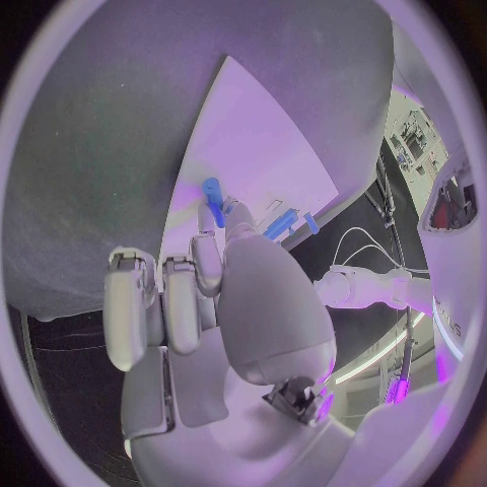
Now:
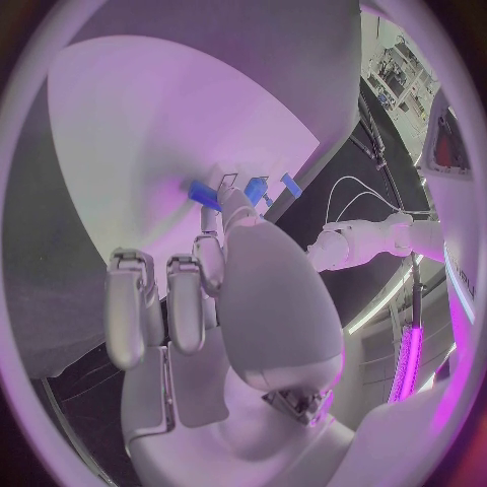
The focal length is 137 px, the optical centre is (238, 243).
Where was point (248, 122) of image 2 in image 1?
[297, 169]
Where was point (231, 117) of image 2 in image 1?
[290, 163]
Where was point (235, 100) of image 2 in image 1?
[296, 154]
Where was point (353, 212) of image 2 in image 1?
[359, 261]
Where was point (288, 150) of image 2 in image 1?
[315, 194]
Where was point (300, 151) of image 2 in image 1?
[323, 197]
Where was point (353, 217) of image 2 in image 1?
[358, 265]
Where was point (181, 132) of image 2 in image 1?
[263, 162]
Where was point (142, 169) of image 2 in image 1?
[233, 174]
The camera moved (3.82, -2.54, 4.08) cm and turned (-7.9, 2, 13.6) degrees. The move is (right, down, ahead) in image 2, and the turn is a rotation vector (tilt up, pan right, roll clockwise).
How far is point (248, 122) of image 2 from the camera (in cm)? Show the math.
Match in image 1: (297, 169)
Lens distortion: too large to triangulate
Depth by eye ≈ 9.7 cm
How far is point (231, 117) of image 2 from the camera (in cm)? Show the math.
Match in image 1: (290, 163)
Lens distortion: too large to triangulate
Depth by eye ≈ 8.4 cm
